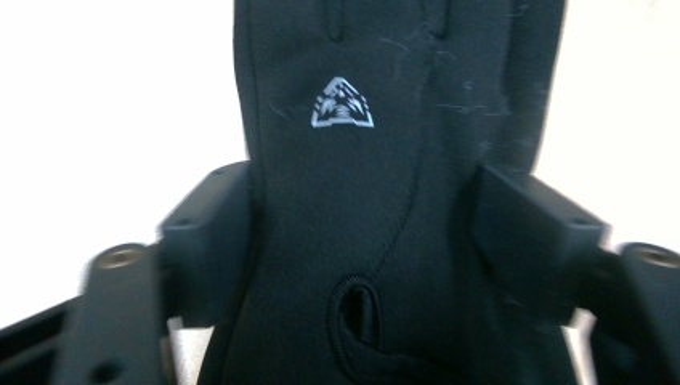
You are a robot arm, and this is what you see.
Input: Let me know the depth of the glove near x=385, y=175. Tell me briefly.
Output: 110 millimetres.
Input: What depth would a depth sensor at the camera report for the spot at x=401, y=127? Tell me briefly.
Output: Close to 114 millimetres.
Input: Order the spot at x=461, y=226 and the spot at x=100, y=292 by distance to the camera: which is closest? Tell me briefly.
Output: It's the spot at x=100, y=292.
Input: How much is the distance from the spot at x=382, y=81 to the spot at x=199, y=278? Tell me briefly.
Output: ~80 millimetres
Input: Depth of the spot at x=382, y=81 from the viewer? Tell me briefly.
Output: Looks like 113 millimetres.
Input: Relative to the camera, is the spot at x=292, y=167 farther off than the spot at x=550, y=218? Yes or no?
Output: yes
Input: need distance the spot at x=461, y=226 to the glove near x=385, y=175
Tell me briefly.
Output: I'd say 29 millimetres.
